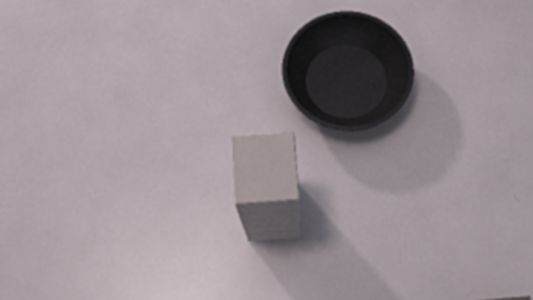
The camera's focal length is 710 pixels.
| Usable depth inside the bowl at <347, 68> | 24 millimetres |
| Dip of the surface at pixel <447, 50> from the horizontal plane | 0° |
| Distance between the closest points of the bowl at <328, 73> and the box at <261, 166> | 42 millimetres |
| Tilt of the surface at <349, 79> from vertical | 90° |
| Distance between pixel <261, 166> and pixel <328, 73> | 171 millimetres |
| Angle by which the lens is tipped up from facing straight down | 19° |
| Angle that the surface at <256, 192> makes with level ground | 0° |
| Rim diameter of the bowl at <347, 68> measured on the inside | 101 millimetres |
